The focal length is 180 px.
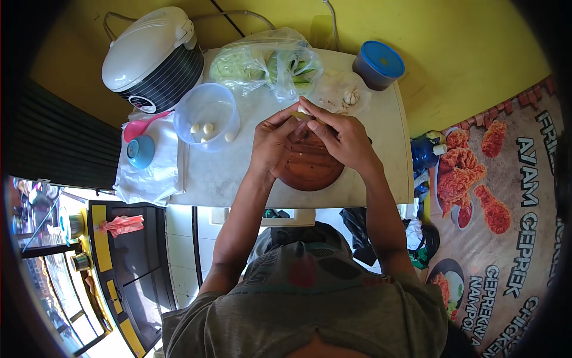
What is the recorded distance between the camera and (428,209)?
1.290 m

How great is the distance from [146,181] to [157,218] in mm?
948

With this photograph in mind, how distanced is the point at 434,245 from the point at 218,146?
1.678 meters

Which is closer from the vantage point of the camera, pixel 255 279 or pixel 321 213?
pixel 255 279

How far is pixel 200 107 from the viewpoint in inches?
17.21

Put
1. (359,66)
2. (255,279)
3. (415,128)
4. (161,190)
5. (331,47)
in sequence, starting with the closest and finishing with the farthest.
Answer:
(255,279)
(161,190)
(359,66)
(331,47)
(415,128)

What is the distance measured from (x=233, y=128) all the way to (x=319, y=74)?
26.7cm

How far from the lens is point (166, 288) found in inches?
39.92

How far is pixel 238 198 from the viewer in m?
0.319

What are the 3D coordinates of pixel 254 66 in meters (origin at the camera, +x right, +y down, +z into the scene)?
(-0.076, -0.239, 0.341)

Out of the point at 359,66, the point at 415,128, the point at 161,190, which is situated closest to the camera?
the point at 161,190

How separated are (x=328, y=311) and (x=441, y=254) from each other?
1.594 meters

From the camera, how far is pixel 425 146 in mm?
1191

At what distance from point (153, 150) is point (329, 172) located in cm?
49.4

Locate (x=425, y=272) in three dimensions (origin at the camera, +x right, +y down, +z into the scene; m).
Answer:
(1.209, 0.862, 1.126)

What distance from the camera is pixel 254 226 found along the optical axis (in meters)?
0.336

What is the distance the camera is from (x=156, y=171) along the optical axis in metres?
0.407

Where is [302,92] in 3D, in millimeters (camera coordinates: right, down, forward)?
(32, -214, 433)

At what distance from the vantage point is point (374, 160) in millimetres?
287

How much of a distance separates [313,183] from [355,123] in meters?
0.196

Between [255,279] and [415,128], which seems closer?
[255,279]

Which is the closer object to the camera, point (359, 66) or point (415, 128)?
point (359, 66)

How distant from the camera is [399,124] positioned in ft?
1.624
